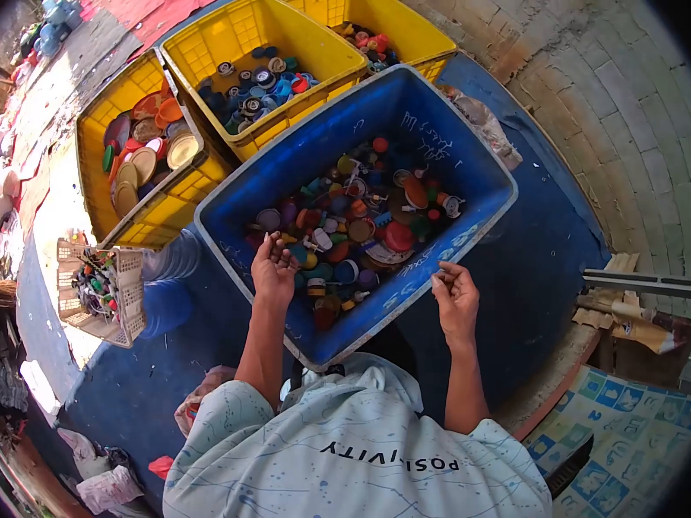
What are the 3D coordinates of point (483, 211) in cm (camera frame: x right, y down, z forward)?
(35.5, -12.1, 60.9)

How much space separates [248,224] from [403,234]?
455 millimetres

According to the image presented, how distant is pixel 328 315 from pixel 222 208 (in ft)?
1.364

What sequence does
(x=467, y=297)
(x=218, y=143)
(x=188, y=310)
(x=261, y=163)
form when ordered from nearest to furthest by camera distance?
1. (x=467, y=297)
2. (x=261, y=163)
3. (x=218, y=143)
4. (x=188, y=310)

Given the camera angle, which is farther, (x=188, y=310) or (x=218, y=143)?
(x=188, y=310)

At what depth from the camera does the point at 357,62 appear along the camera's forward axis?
0.567 m

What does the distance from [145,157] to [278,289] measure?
24.57 inches

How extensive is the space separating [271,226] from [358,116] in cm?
39.8

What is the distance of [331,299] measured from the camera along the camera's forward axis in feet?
2.595

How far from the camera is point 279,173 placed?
0.602 m

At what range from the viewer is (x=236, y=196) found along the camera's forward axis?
534 millimetres

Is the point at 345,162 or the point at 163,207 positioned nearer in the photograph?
the point at 163,207

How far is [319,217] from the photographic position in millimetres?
771

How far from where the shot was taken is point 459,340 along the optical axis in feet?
1.167

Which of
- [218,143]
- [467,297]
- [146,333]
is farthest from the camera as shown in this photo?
[146,333]

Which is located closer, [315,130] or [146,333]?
[315,130]

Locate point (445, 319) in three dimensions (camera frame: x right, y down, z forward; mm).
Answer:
(147, 88, 362)

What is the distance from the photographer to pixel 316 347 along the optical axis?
21.94 inches

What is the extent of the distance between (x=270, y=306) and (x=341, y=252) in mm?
412

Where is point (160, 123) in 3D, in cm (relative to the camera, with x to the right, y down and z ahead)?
(-61.8, -46.4, 64.7)

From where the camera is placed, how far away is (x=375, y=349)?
65.76 inches

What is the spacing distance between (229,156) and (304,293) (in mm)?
534

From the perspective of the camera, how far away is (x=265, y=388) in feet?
1.204
